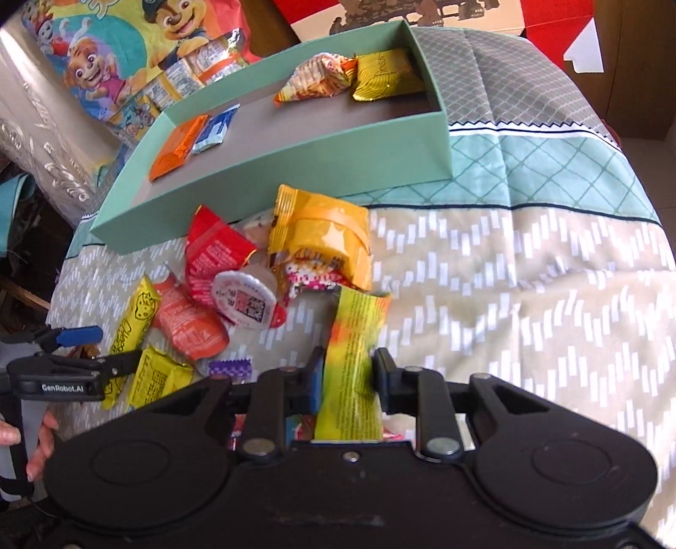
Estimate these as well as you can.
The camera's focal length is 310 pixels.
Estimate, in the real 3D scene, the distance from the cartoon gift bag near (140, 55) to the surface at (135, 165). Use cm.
My estimate is 20.8 cm.
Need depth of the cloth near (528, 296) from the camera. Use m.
It's roughly 0.154 m from the lens.
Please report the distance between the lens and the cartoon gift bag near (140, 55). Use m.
Approximately 0.320 m.
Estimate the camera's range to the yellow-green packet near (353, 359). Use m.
Its depth is about 0.130 m.
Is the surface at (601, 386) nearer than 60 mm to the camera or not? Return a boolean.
false
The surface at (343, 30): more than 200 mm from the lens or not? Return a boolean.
true
